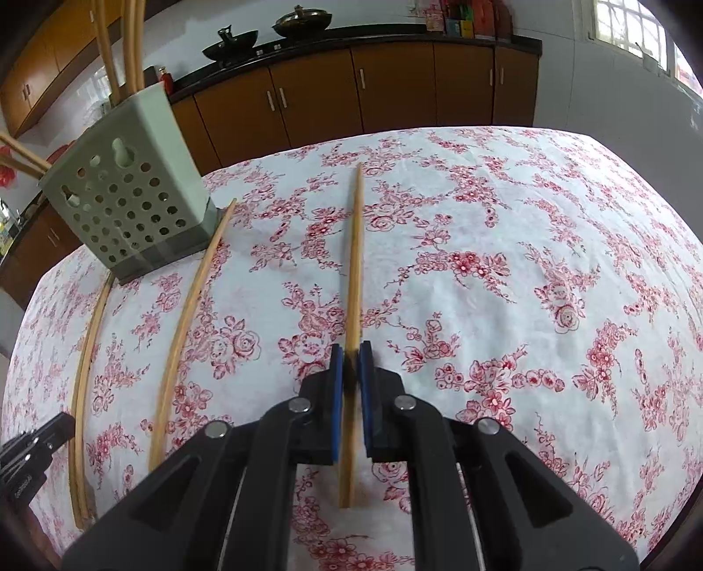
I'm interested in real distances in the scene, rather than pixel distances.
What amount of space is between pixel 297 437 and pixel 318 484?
1.79 inches

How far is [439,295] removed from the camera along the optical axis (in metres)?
0.14

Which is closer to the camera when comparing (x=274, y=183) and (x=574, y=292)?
(x=574, y=292)

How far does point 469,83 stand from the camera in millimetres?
1006

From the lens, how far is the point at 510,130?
0.953 ft

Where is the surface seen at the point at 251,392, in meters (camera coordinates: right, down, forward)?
(-0.050, 0.053, 0.122)

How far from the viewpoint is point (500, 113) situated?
1145 mm

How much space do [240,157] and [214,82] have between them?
1.383 ft

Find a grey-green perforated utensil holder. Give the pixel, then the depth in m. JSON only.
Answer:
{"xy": [127, 198], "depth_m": 0.141}

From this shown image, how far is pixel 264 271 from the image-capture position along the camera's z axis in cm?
17.2

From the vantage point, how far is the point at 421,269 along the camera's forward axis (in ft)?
0.51

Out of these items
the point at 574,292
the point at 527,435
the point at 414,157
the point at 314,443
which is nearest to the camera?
the point at 314,443

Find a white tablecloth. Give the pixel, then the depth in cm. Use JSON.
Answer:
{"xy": [527, 263], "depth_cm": 14.6}

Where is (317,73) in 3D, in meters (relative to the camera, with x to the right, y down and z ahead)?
(-0.144, -0.941, 0.913)

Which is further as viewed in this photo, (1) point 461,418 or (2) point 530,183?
(2) point 530,183

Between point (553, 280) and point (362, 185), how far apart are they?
0.17 meters

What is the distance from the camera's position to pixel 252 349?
5.39 inches

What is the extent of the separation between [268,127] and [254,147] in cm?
12.4

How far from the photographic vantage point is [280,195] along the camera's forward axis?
9.01 inches
